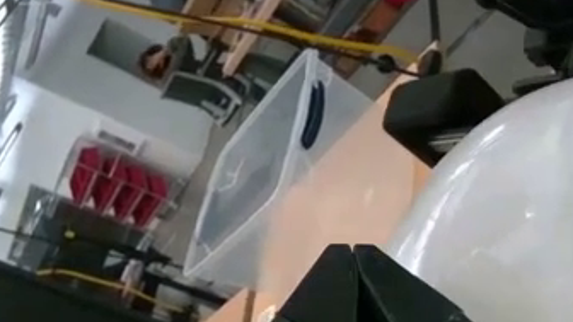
Q1. At what distance from the camera does the surface at (260, 140) appear?
A: 226.5 centimeters B: 113.8 centimeters C: 57.2 centimeters
A1. B: 113.8 centimeters

Q2. From this vantage point, how far off is the surface at (437, 91)?
A: 13.8 centimeters B: 26.0 centimeters C: 7.3 centimeters
A2. B: 26.0 centimeters

Q3. Depth to the surface at (295, 150), please.
A: 120.0 centimeters B: 81.4 centimeters
A3. B: 81.4 centimeters

Q4. Which is at less depth: the surface at (241, 316) or the surface at (457, 104)?
A: the surface at (457, 104) B: the surface at (241, 316)
A4. A: the surface at (457, 104)

